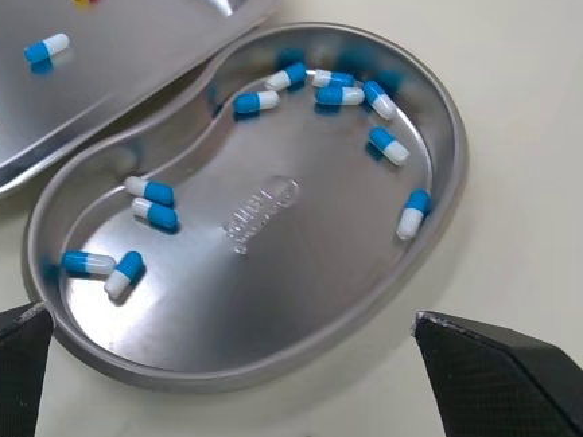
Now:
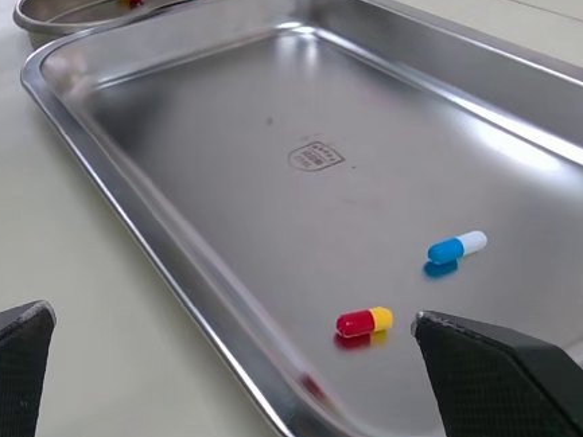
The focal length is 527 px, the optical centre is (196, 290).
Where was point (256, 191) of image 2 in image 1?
out of view
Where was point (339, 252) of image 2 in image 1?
out of view
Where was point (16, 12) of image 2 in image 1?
out of view
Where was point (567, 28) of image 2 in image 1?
out of view
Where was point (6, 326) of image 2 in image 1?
on the gripper
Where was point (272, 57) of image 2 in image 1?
out of view
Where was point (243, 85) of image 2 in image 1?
out of view
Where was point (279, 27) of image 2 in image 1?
out of view
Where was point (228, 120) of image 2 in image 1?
out of view
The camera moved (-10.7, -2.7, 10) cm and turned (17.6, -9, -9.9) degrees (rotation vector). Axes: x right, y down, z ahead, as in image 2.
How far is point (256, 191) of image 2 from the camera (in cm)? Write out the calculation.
Same point in image 1: out of view, so can't triangulate
Depth by eye ~ 23.0 cm
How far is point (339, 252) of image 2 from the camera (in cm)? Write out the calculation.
Same point in image 1: out of view, so can't triangulate
Depth by eye ~ 20.2 cm
